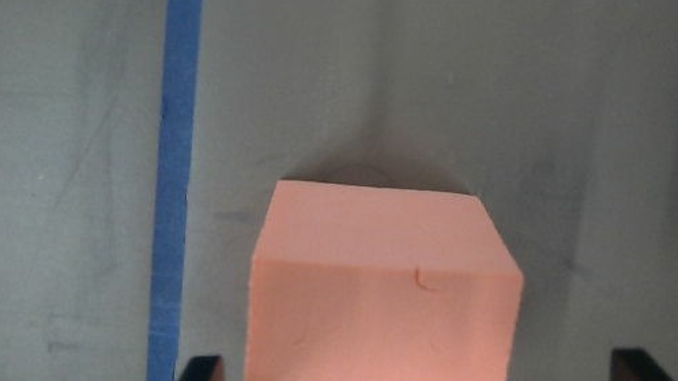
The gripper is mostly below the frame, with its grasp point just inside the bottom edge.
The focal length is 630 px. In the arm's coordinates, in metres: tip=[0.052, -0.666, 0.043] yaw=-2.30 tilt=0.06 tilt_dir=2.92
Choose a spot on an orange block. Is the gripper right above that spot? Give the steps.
Orange block: pixel (385, 290)
Going straight down, the gripper lands at: (413, 366)
Error right in the image ≈ -0.007 m
Error up in the image ≈ 0.027 m
Image right, in the arm's axes = (cos(yaw), sin(yaw)) = (cos(-2.30), sin(-2.30)) = (-0.666, -0.746)
Image up, in the arm's axes = (-sin(yaw), cos(yaw)) = (0.746, -0.666)
Move = error right × image right + error up × image up = -0.007 × (-0.666, -0.746) + 0.027 × (0.746, -0.666) = (0.025, -0.013) m
New position = tip + move = (0.052, -0.666) + (0.025, -0.013) = (0.077, -0.679) m
Distance to move = √(0.025² + (-0.013)²) = 0.028 m
Lined up (within 0.02 m)? 0.028 ≥ 0.02, so no
